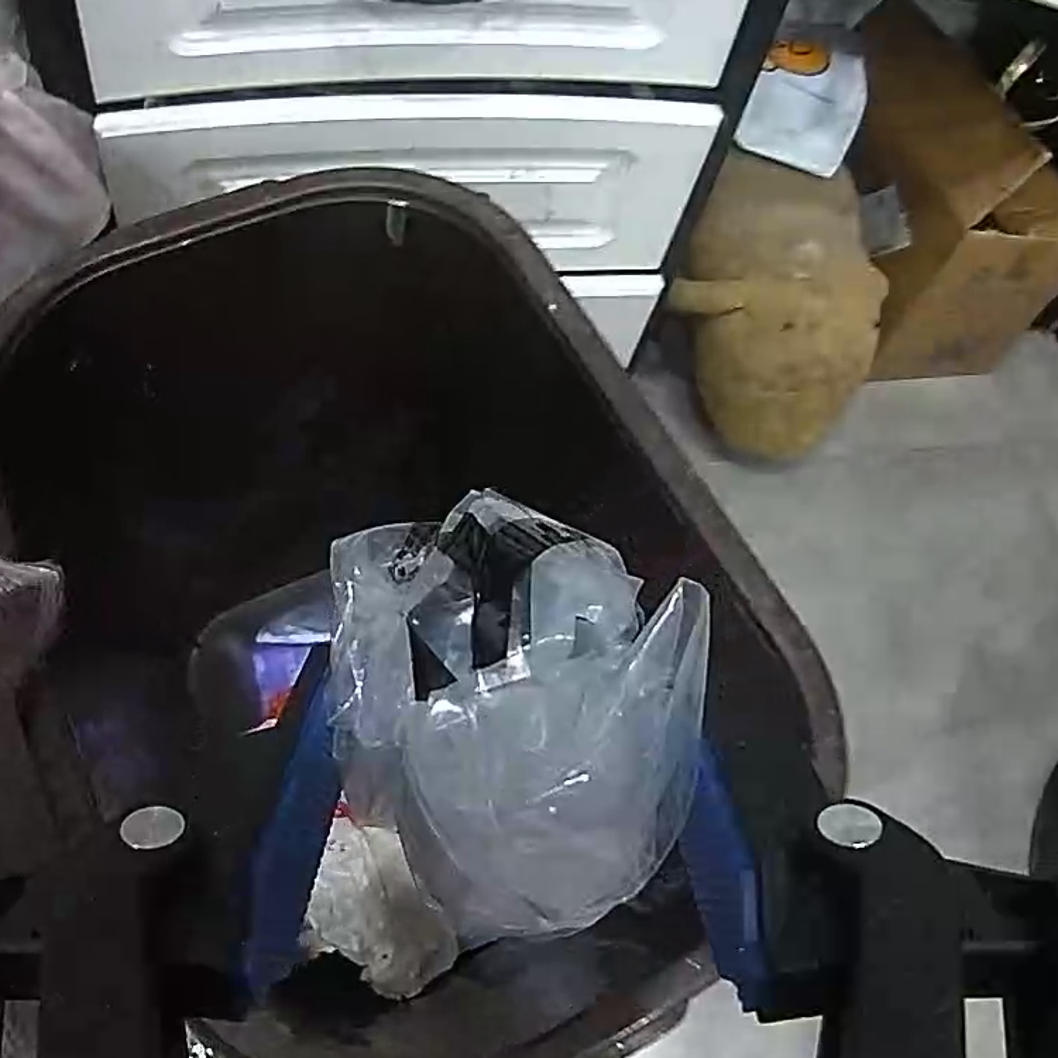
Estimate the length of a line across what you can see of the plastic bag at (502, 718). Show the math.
True span: about 4.5 cm
Edge pixels: (334, 717), (700, 721)
Apparent span = sqrt((700 - 334)^2 + (721 - 717)^2) = 366 px
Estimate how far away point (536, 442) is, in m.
0.327
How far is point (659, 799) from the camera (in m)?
0.097
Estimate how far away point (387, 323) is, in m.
0.362
